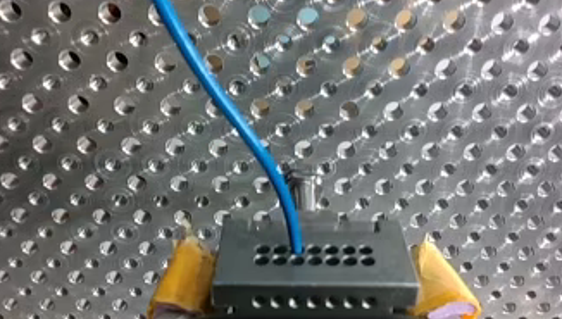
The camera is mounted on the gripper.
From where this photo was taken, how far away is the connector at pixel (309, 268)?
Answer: Around 112mm.
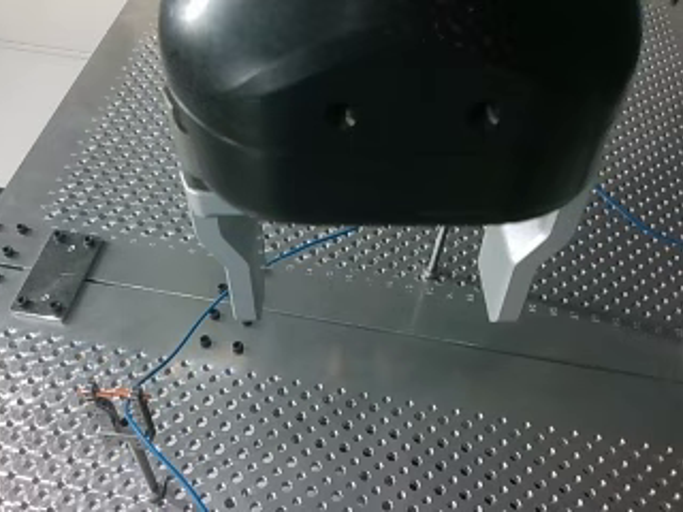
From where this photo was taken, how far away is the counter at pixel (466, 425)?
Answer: Around 549mm.
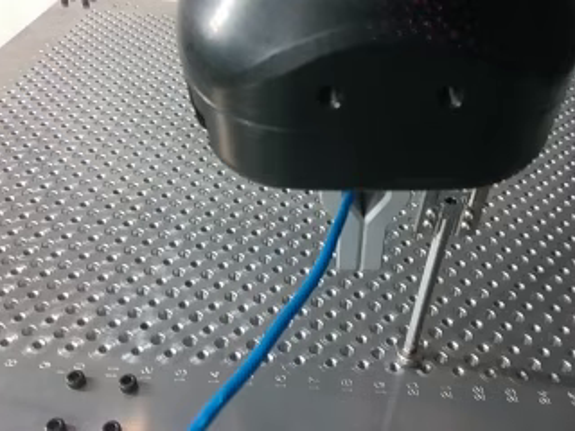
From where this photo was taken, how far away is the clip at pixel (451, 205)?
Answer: Around 264mm.
